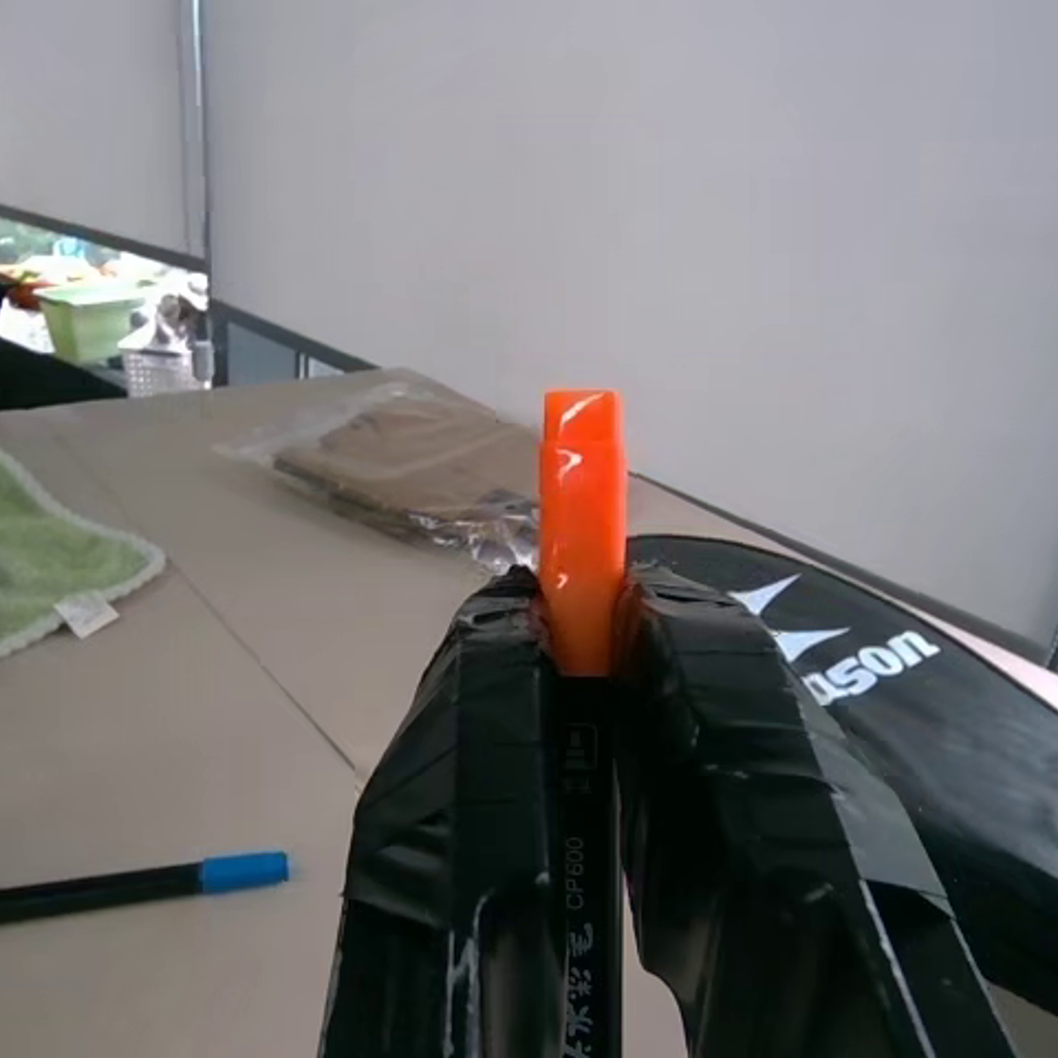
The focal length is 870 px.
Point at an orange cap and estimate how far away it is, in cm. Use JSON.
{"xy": [580, 519], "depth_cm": 9.3}
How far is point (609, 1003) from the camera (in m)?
0.081
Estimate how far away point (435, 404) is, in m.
0.745
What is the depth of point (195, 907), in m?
0.308
